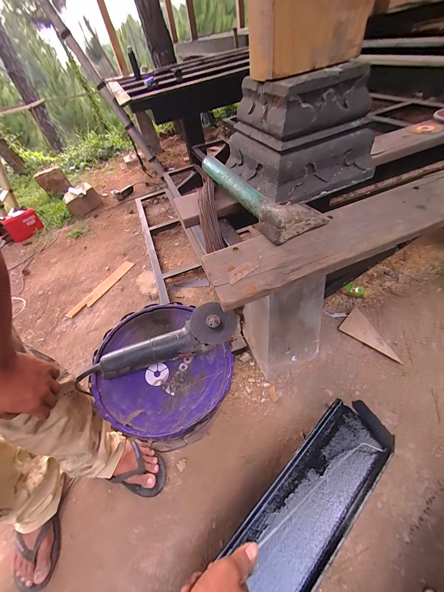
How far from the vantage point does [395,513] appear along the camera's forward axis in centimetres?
60.9

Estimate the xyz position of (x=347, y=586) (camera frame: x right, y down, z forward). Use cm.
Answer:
(27.8, 64.4, 53.2)

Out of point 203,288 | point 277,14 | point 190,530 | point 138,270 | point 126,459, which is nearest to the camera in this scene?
point 277,14

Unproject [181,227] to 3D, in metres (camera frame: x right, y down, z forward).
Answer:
(-0.271, -0.457, 1.604)

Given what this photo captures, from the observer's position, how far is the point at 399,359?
87.4cm

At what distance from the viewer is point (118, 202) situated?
207.4 cm

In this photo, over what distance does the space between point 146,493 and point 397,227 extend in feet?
2.814

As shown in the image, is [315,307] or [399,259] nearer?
[315,307]

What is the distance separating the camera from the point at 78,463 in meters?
0.644

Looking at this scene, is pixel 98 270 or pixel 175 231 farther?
pixel 175 231

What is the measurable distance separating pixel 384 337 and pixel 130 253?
4.733ft

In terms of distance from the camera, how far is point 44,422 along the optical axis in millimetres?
504

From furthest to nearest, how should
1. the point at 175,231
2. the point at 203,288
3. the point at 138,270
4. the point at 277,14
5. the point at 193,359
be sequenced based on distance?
the point at 175,231 → the point at 138,270 → the point at 203,288 → the point at 193,359 → the point at 277,14

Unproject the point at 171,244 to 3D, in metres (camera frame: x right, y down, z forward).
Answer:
(-0.334, -0.336, 1.573)

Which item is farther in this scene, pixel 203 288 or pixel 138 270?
pixel 138 270

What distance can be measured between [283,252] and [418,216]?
218 mm

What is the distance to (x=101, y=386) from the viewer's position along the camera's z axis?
0.496 metres

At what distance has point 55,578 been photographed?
0.606 m

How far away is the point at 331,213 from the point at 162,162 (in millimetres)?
2634

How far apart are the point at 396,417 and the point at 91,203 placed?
2.399m

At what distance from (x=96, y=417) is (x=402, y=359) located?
104.9 cm

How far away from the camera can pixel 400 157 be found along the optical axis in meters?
0.525

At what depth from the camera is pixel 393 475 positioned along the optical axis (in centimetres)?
65.5
